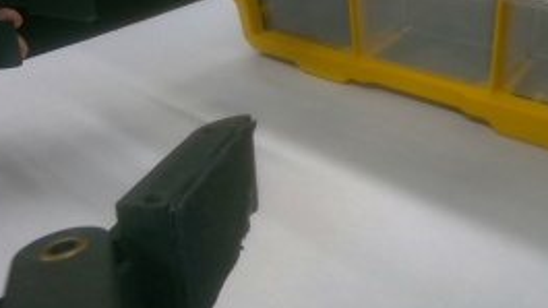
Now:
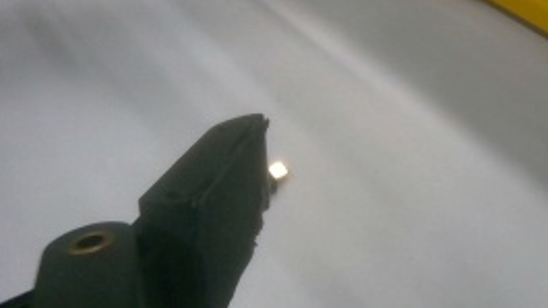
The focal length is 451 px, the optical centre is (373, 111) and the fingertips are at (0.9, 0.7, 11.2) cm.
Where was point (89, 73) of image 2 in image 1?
[52, 193]
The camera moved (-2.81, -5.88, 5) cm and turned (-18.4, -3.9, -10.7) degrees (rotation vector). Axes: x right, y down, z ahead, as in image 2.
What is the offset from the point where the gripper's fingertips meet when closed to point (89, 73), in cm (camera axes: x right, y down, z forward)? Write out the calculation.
In image 1: (52, 193)
Lens distortion: small
With the camera's turn undone = (52, 193) rotated by (18.4, 3.9, 10.7) degrees = (96, -9)
Parallax in y = -9 - 73 = -82 px
Pixels from centre = -9 - 111 = -120 px
Depth = (focal length × move down - pixels from centre × move ahead) / parallax = (451 × (-5.88) - (-120) × 5) / (-82) = (-2651.88 - (-600)) / (-82) = -2051.88 / (-82) = 25.0 cm
Right of the camera ≈ -15.9 cm
Down from the camera ≈ -2.1 cm
From the fingertips = (right, down, depth) - fingertips = (-15.9, -2.1, 25.0) - (0.9, 0.7, 11.2) = (-16.8, -2.8, 13.8) cm
If I closed now, would that point be between the fingertips? no
